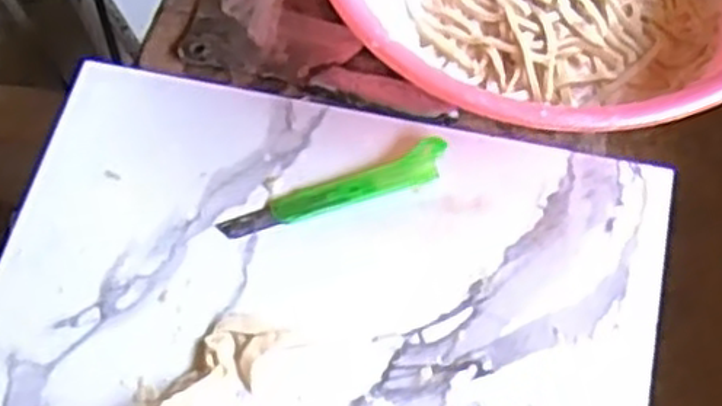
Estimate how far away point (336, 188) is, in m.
0.706
